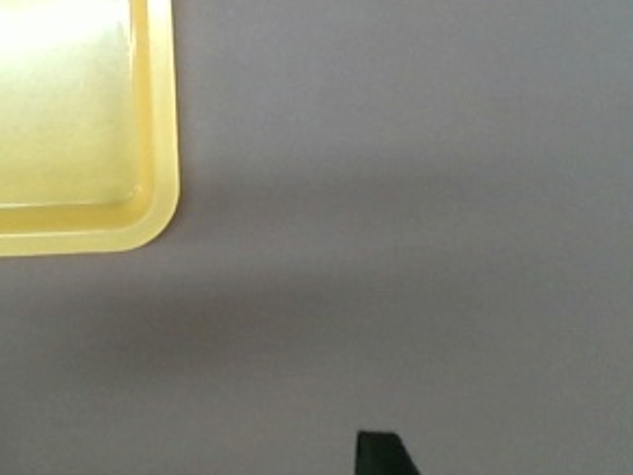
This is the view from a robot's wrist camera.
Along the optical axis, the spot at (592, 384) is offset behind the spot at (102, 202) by 8.4 centimetres.
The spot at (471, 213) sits 54.3 centimetres from the camera.
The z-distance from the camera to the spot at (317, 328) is 53.6 centimetres.
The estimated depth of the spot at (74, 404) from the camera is 51.2 centimetres.
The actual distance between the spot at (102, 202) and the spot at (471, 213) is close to 22.7 centimetres.
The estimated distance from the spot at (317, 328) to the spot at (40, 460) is 19.0 centimetres.
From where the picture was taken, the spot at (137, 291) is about 50.8 centimetres away.
